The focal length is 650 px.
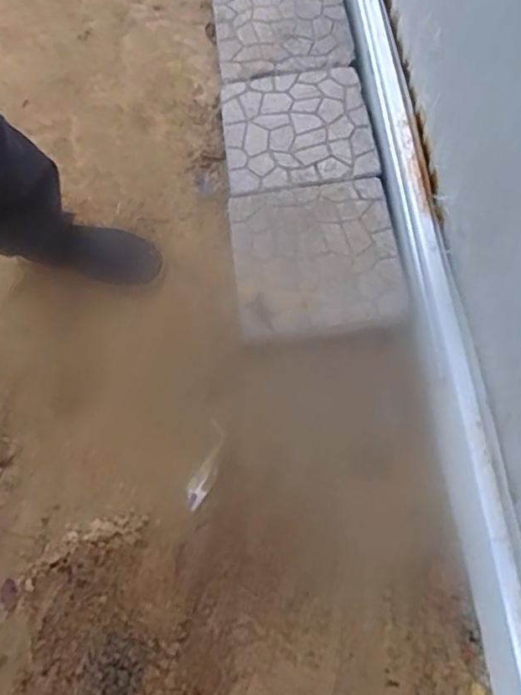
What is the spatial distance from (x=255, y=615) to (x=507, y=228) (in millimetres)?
865

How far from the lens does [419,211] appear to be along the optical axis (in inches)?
43.38

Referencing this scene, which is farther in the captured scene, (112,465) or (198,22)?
(198,22)

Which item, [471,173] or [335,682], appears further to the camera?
[471,173]

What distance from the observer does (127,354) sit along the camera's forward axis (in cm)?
117.7

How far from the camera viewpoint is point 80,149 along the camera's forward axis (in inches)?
54.47

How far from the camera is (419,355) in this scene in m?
1.056

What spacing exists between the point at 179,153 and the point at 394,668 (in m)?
1.011

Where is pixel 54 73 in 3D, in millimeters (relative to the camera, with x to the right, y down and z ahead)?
(-477, -637, 1472)

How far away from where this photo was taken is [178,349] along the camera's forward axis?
3.840ft

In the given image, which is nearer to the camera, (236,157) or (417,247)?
(417,247)

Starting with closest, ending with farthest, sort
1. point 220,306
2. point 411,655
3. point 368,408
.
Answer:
1. point 411,655
2. point 368,408
3. point 220,306

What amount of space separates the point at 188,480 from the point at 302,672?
31.9 centimetres

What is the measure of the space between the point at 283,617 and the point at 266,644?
0.042m

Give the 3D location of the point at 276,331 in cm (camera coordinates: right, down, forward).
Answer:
(3.1, -3.2, 115.7)

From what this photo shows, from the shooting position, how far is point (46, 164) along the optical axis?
1031 mm

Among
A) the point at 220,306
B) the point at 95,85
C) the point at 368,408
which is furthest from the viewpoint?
the point at 95,85

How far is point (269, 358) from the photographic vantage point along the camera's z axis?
1144 mm

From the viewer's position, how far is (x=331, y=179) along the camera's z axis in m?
1.233

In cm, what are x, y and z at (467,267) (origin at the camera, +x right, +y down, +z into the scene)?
(45.1, -17.6, 136.4)

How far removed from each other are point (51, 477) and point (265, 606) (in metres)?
0.398

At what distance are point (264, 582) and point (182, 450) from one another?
238 mm

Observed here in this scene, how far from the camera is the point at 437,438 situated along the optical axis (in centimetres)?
101.2
